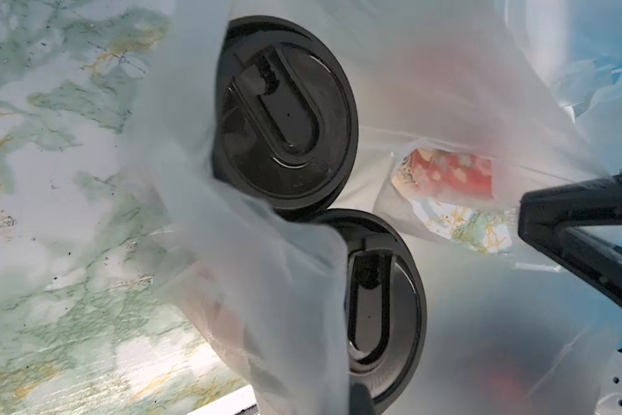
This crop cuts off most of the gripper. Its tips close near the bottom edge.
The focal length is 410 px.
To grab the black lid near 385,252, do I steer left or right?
Right.
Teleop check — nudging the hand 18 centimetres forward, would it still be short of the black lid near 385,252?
No.
